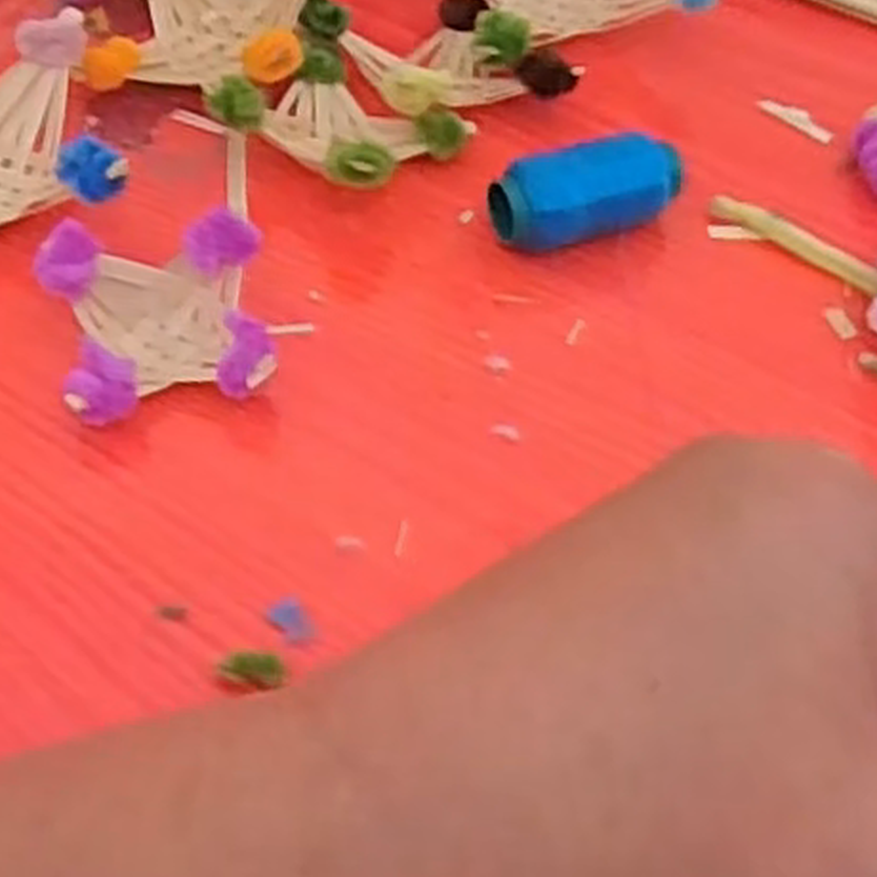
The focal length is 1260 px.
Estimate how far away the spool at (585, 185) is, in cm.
36.5
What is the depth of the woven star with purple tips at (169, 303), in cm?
32.9
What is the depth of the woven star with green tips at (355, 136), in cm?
38.2
